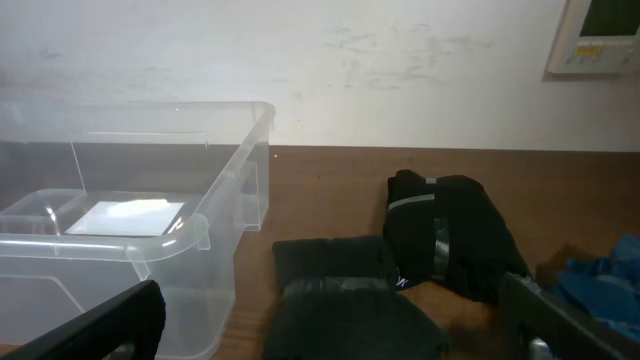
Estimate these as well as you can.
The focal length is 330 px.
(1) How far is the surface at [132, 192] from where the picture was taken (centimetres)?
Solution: 48
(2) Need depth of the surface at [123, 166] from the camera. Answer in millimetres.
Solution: 462
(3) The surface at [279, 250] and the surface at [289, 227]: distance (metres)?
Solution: 0.08
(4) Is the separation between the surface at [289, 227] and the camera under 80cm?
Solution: yes
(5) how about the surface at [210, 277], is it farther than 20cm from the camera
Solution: yes
